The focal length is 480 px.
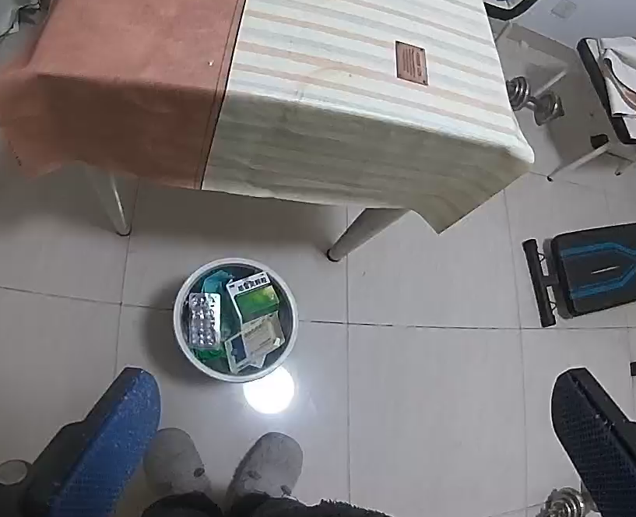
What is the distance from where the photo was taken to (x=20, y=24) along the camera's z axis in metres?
1.202

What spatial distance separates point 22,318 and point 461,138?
106.3 cm

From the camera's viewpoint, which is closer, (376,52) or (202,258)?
(376,52)

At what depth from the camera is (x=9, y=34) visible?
118.6cm

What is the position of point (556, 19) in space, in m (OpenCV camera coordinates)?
(1.039, -1.046, 1.723)

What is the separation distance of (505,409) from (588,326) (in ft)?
1.619

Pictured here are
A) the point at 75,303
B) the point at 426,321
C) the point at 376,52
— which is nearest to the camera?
the point at 376,52

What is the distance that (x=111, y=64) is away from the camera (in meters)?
0.512

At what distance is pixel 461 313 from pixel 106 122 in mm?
1127

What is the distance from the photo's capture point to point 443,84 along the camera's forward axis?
0.652 meters

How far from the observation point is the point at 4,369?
0.972 m

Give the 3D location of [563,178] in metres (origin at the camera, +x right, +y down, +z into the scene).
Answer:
(0.967, -0.307, 1.692)

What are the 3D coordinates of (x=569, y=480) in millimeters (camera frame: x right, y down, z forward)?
(838, 772, 1341)

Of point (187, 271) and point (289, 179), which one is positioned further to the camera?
point (187, 271)

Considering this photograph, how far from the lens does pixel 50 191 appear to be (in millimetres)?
1126

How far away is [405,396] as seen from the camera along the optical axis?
4.147 ft

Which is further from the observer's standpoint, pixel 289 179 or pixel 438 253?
pixel 438 253

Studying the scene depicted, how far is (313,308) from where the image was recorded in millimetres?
1255

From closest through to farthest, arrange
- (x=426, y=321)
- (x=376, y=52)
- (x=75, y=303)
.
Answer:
(x=376, y=52) → (x=75, y=303) → (x=426, y=321)

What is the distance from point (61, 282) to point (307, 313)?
641mm

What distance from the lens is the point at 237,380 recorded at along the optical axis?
0.919m

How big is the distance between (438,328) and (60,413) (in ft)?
3.434

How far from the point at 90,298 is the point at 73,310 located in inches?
2.13
